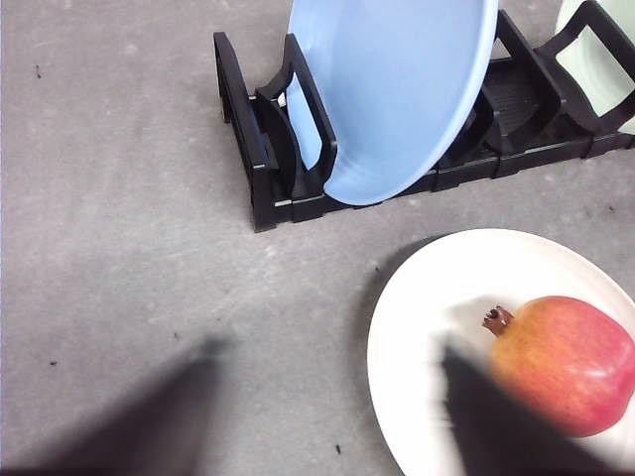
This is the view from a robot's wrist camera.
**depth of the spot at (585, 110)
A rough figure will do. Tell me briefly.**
I'd estimate 40cm.

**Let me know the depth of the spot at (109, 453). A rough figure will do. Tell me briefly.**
Around 7cm.

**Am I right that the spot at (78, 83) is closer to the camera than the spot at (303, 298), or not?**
No

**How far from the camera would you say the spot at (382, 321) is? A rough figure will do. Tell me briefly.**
It's 29cm away.

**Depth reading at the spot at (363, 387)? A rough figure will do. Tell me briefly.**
Roughly 30cm.

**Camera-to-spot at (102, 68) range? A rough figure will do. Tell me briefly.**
It's 39cm away.

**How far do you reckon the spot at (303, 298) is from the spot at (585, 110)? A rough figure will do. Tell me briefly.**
Approximately 30cm.

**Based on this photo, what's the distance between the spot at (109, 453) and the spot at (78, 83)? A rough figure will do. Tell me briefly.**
Estimated: 39cm.

